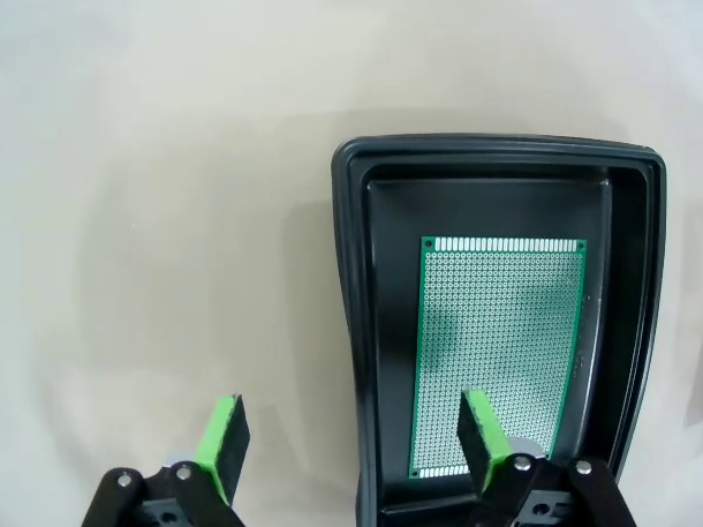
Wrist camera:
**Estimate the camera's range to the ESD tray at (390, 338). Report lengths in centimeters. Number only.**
17.4

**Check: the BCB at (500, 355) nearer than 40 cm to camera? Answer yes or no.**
yes

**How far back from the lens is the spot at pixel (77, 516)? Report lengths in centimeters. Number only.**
18.2

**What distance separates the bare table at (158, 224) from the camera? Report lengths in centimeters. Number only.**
16.0

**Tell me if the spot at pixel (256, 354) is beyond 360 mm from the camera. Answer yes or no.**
no

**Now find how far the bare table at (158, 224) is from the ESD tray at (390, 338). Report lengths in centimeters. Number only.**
10.9

